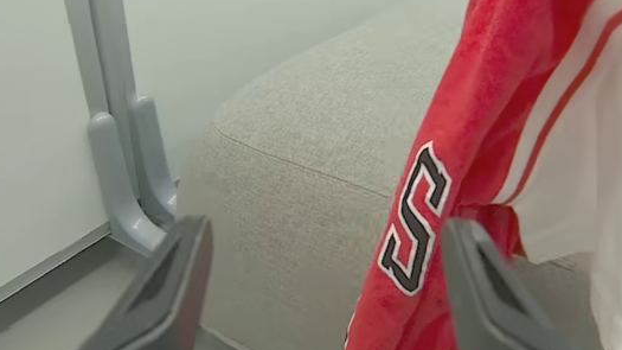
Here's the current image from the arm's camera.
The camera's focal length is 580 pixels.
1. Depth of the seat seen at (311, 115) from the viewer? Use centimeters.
50.9
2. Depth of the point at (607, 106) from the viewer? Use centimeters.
18.4
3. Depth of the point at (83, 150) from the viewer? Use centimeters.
73.8
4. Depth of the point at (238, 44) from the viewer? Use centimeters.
93.4
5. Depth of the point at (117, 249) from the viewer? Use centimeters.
86.2
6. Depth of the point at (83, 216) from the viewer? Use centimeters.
76.9
